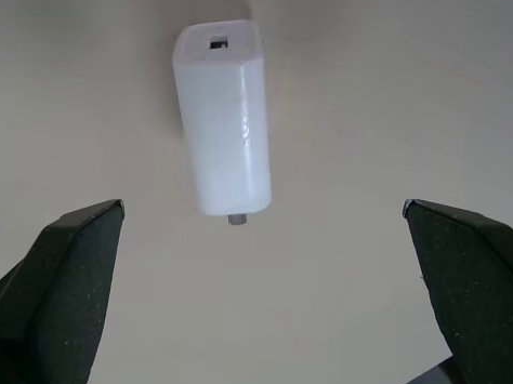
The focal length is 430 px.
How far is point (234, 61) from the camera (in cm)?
11.4
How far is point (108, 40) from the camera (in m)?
0.130
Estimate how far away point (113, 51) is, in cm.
13.2
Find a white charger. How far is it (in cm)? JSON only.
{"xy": [219, 56], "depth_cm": 11.6}
